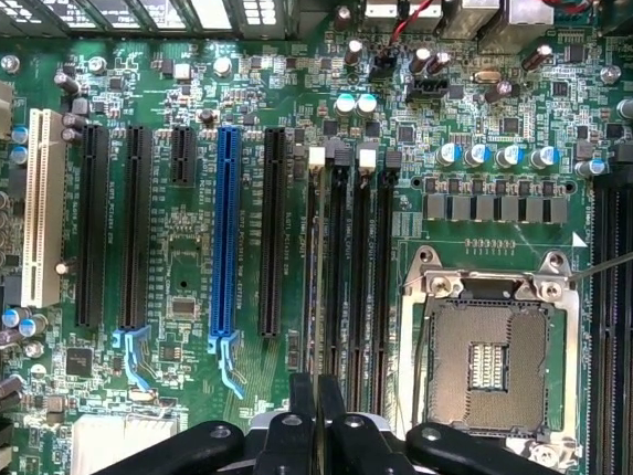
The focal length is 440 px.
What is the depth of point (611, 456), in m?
0.186
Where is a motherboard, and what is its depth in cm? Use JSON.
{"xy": [191, 272], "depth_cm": 19.8}
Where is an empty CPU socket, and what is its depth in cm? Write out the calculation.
Pixel: (489, 361)
Edges: (485, 433), (490, 300)
Apparent size = √((490 − 485)² + (433 − 300)²) = 133 px
Physical size ≈ 5.8 cm
Depth = focal length × physical size ÷ apparent size = 440 × 5.8 ÷ 133 = 19.2 cm
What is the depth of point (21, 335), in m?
0.193
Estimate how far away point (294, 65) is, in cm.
19.7
